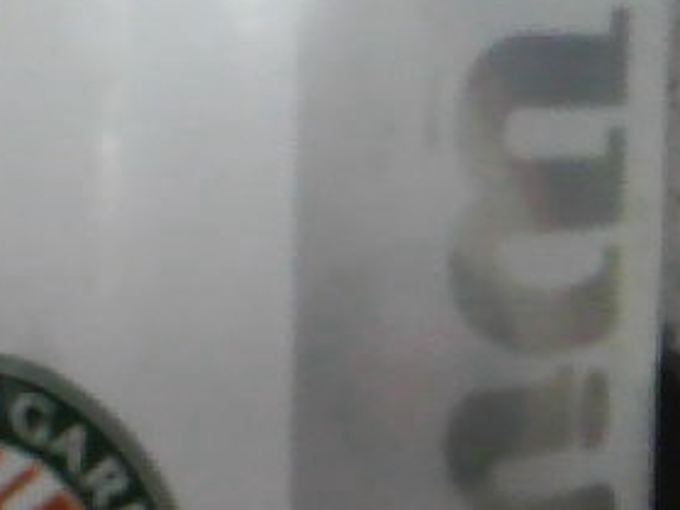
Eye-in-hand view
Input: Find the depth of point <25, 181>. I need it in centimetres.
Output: Its depth is about 7.5 cm.
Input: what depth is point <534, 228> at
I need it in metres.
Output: Close to 0.083 m.
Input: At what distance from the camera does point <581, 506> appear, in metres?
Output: I'd say 0.089 m.
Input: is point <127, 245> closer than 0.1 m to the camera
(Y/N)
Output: Y
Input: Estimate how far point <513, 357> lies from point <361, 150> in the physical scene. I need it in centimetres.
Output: Best guess: 1.8 cm.
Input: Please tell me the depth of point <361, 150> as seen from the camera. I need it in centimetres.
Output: The camera is 7.6 cm from point <361, 150>.
